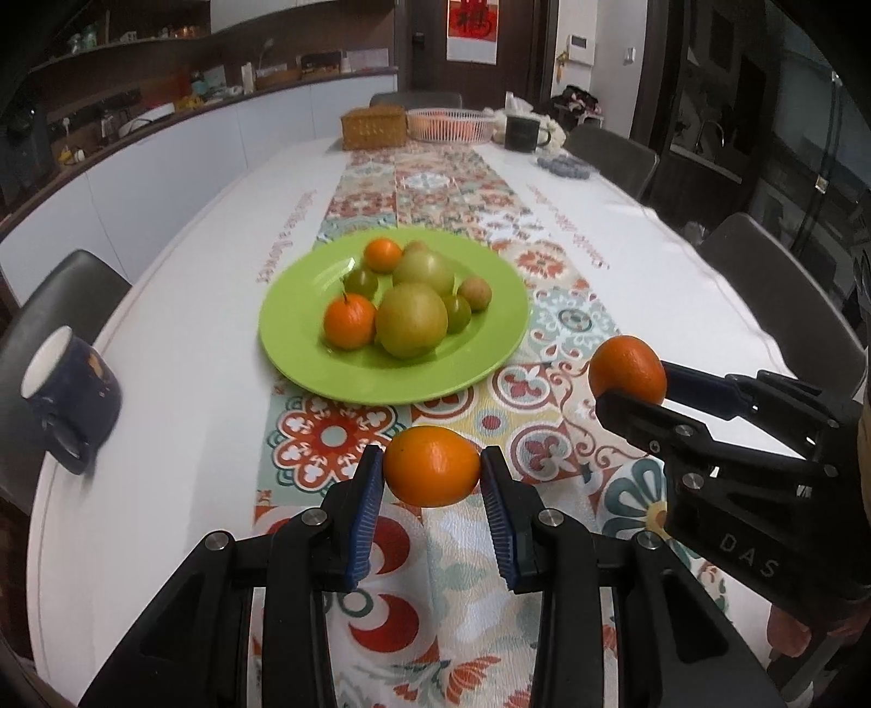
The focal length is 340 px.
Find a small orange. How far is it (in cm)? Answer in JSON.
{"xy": [430, 465], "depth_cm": 10.4}
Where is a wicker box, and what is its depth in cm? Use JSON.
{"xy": [379, 126], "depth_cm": 63.7}
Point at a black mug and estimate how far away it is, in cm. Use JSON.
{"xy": [521, 131], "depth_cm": 64.8}
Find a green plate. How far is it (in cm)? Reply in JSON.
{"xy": [367, 374], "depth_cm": 21.3}
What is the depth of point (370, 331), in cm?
22.6
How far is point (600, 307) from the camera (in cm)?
28.6
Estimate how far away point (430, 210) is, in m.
0.41
